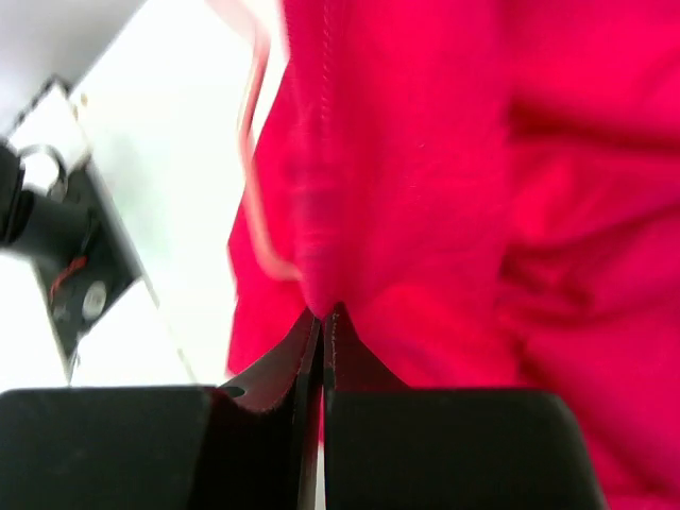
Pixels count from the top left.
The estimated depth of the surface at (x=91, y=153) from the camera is 18.4 in.
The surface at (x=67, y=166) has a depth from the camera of 19.0 in.
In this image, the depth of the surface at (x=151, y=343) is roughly 12.7 in.
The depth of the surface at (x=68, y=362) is 14.4 in.
